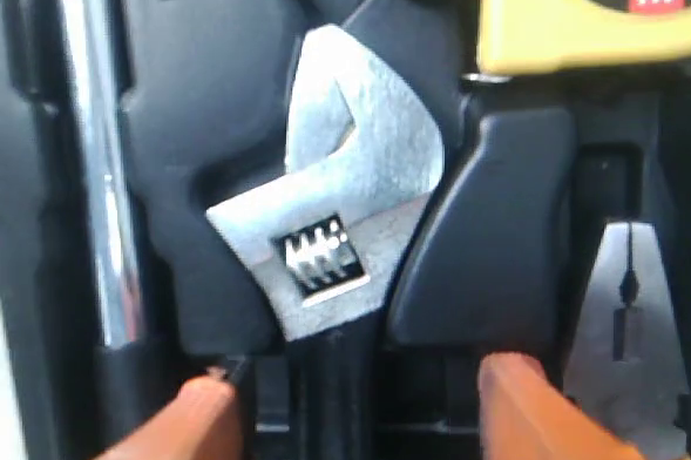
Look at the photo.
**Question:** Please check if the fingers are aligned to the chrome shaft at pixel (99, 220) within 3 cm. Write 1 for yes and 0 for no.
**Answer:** 0

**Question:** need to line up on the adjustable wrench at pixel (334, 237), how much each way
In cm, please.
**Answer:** Adjust 0.7 cm to the left and 3.4 cm up.

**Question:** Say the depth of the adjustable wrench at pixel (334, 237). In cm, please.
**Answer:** It's roughly 11.2 cm from the lens.

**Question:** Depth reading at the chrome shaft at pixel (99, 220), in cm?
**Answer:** Roughly 11.9 cm from the viewpoint.

